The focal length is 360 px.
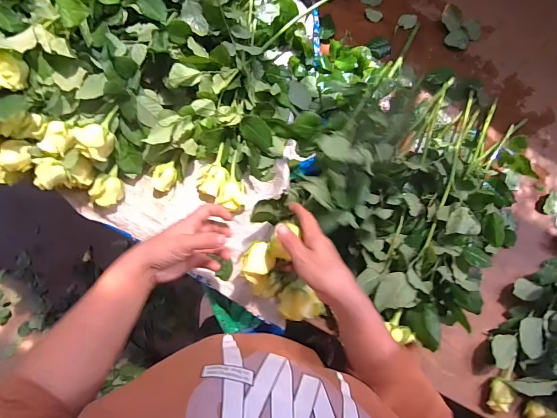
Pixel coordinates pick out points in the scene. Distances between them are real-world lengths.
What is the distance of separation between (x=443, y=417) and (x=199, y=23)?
59.7 cm

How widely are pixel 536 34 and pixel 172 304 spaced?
130.5 centimetres

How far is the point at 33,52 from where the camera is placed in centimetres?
48.9

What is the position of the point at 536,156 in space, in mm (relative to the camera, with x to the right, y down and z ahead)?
(468, -95, 627)

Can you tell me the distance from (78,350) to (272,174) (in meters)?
0.342

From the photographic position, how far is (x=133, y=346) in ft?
4.103

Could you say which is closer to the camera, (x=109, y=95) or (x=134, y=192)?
(x=109, y=95)

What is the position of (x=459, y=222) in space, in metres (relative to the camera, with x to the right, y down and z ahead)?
(0.249, 0.019, 0.475)

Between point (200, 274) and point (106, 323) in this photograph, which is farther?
point (200, 274)

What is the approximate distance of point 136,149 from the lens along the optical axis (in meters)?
0.547

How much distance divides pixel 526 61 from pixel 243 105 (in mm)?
568

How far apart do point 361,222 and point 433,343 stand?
7.36 inches

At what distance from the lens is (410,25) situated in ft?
2.223

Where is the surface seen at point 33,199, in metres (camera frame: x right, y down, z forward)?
(-0.888, -0.034, 1.340)

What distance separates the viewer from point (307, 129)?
50.9 centimetres

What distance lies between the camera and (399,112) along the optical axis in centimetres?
58.3

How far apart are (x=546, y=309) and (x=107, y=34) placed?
75.1 cm

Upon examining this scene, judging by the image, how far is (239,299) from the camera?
52.8 cm

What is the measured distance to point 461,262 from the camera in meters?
0.528

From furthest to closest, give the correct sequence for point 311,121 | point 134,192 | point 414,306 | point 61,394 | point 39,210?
point 39,210, point 134,192, point 311,121, point 414,306, point 61,394

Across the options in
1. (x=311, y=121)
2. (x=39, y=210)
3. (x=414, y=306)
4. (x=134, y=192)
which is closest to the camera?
(x=414, y=306)

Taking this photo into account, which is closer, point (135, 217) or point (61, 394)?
point (61, 394)

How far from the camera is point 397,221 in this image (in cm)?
53.4
